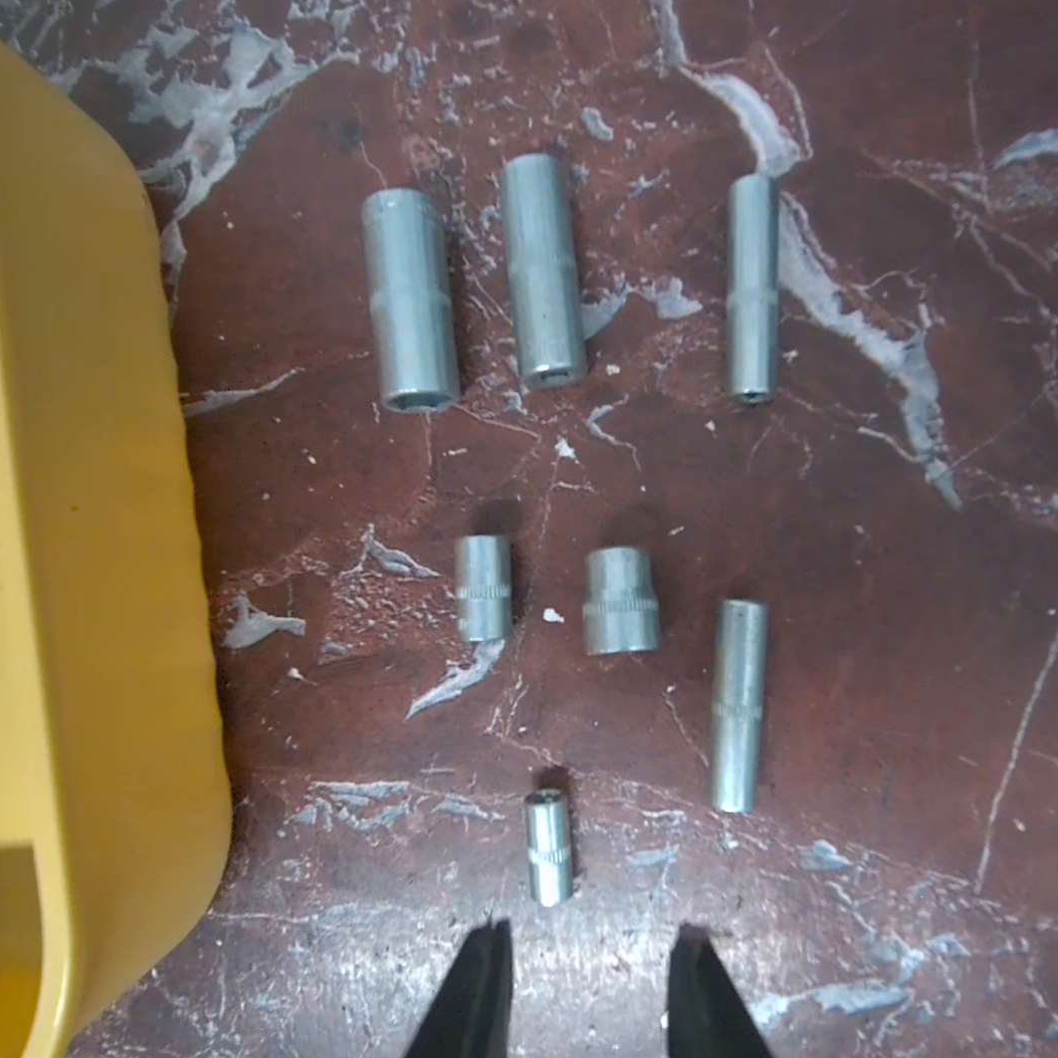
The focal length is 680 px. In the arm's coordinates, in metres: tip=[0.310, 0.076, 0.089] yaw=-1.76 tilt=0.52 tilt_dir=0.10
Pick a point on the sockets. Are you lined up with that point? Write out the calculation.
Sockets: pixel (543, 272)
Spot straight below the gripper: (638, 799)
Gap right in the picture ≈ -0.021 m
Gap up in the picture ≈ 0.119 m
Picture right, in the arm's axes = (cos(yaw), sin(yaw)) = (cos(-1.76), sin(-1.76)) = (-0.188, -0.982)
Picture up, in the arm's axes = (-sin(yaw), cos(yaw)) = (0.982, -0.188)
Move = gap right × picture right + gap up × picture up = -0.021 × (-0.188, -0.982) + 0.119 × (0.982, -0.188) = (0.121, -0.002) m
New position = tip + move = (0.310, 0.076) + (0.121, -0.002) = (0.431, 0.074) m
Distance to move = √(0.121² + (-0.002)²) = 0.121 m
Lined up (within 0.02 m)? 0.121 ≥ 0.02, so no
